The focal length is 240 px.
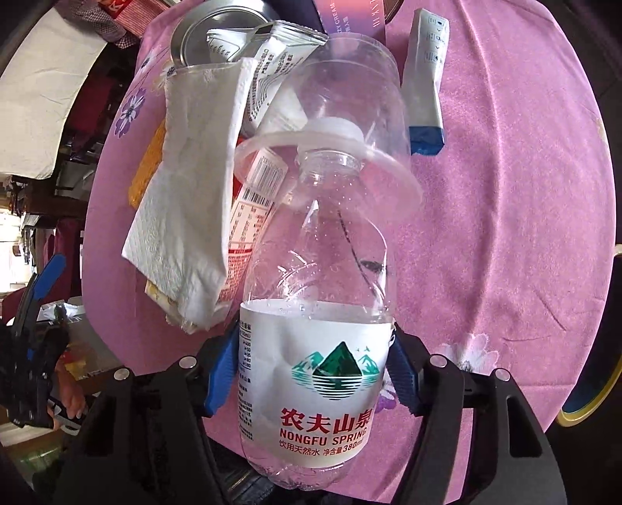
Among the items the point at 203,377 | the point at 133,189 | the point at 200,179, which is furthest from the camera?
the point at 133,189

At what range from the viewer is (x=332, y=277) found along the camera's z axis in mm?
80

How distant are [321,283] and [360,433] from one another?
0.07m

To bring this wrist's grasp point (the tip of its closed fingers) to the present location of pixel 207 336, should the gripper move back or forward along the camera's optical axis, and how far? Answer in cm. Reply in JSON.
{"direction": "forward", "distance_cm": 2.9}

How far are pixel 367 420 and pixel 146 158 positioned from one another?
222 mm

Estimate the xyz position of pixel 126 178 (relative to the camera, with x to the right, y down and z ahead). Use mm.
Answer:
(-195, -83, 193)

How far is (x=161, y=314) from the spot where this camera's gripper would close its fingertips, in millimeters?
135

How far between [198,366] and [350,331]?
0.06m

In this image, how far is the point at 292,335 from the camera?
7.7cm

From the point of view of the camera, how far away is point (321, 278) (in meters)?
0.08

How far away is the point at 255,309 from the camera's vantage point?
8.3 cm

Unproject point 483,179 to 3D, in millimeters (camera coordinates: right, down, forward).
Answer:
(99, -43, 104)

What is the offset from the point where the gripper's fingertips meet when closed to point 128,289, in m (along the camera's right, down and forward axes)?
(-0.182, -0.002, 0.061)

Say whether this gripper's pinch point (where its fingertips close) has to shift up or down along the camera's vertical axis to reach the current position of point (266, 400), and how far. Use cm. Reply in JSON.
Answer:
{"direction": "down", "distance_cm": 2.0}

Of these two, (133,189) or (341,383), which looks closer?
(341,383)

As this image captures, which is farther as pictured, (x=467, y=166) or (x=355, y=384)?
(x=467, y=166)

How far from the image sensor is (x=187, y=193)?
10.7 centimetres

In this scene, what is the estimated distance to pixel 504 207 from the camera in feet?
0.33

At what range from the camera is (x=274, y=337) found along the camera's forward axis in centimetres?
7.9

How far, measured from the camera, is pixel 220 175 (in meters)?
0.09

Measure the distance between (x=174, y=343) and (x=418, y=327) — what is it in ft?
0.61

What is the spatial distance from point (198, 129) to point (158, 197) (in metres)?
0.05

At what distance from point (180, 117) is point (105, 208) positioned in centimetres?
21.1

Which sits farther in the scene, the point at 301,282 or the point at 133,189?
the point at 133,189

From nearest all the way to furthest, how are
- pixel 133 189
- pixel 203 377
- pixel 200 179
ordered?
1. pixel 203 377
2. pixel 200 179
3. pixel 133 189

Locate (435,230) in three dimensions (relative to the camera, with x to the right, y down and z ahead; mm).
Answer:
(68, -13, 114)

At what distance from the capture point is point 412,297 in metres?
0.12
